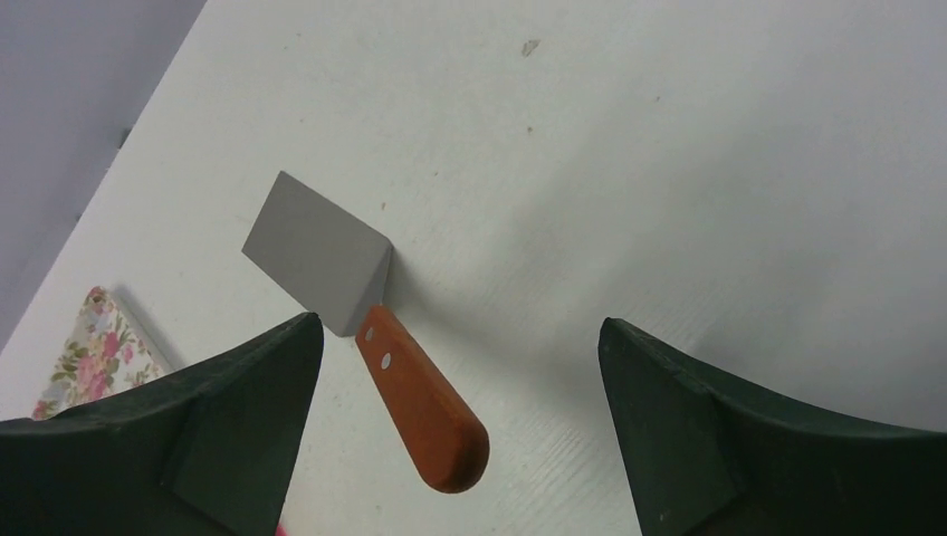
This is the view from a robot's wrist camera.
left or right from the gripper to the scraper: left
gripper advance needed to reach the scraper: 0.148 m
